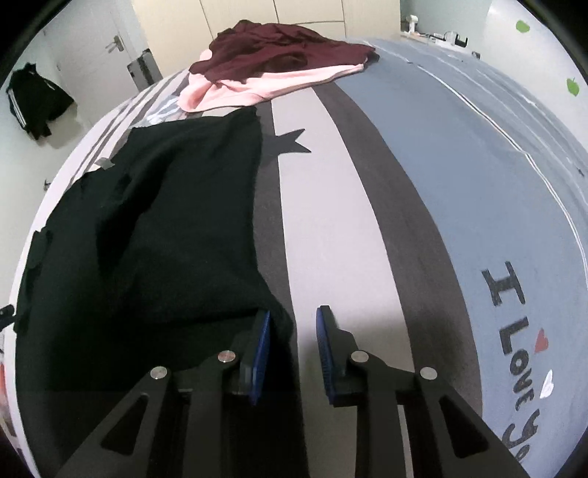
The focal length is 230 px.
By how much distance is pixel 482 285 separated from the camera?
0.11 meters

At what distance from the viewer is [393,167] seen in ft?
0.55

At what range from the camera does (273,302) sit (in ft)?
0.41

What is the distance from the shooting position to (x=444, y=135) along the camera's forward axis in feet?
0.62

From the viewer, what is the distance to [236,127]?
0.22 metres

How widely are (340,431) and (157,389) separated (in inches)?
3.53

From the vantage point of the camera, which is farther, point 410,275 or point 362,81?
point 362,81

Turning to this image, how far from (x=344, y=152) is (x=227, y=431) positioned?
0.679ft

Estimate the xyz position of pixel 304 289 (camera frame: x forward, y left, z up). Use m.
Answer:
(0.130, -0.006, -0.020)

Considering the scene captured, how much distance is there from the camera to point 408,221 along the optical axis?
14.2 cm

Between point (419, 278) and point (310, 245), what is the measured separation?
0.07 m

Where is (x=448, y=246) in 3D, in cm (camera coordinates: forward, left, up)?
(12.9, -10.5, 0.6)

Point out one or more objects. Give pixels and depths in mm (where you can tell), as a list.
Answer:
- striped grey bedsheet (422, 183): 157 mm
- dark jacket (35, 99)
- maroon garment (279, 48)

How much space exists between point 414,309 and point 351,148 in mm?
148

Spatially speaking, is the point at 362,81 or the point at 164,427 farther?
the point at 362,81

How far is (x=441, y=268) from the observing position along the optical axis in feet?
0.40

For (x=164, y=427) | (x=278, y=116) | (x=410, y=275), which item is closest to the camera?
(x=164, y=427)

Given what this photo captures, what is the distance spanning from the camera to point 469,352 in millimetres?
94
